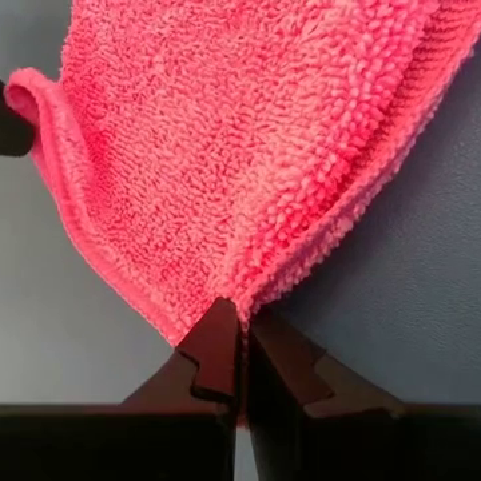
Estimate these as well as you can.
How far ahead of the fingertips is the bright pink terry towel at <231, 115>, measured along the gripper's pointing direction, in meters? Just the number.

0.029

